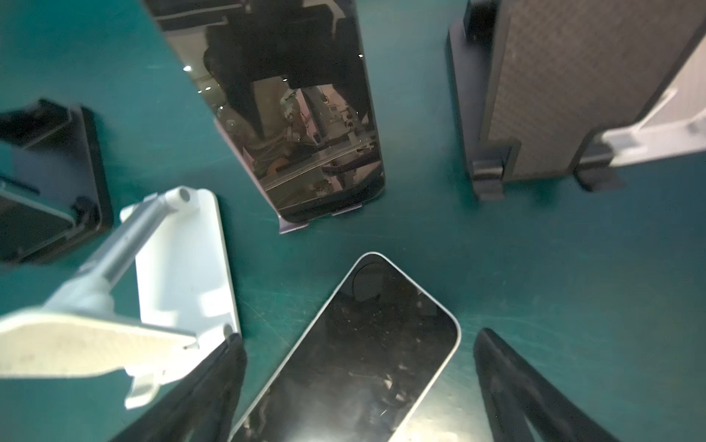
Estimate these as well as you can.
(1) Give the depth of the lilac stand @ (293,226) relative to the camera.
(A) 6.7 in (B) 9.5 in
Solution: A
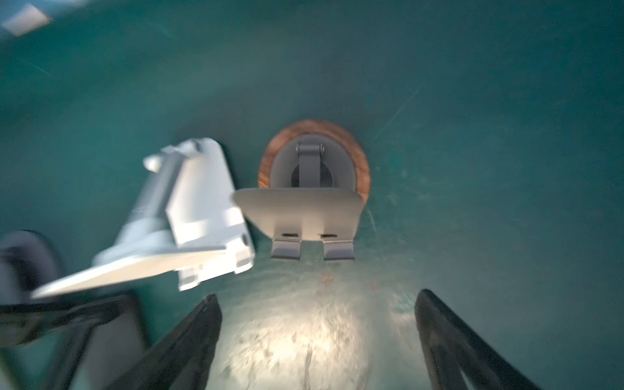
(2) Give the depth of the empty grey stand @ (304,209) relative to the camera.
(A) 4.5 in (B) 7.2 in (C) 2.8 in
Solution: A
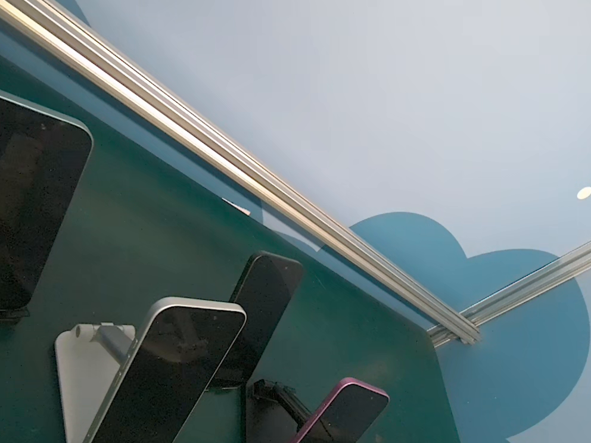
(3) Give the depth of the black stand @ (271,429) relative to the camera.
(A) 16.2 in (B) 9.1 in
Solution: A
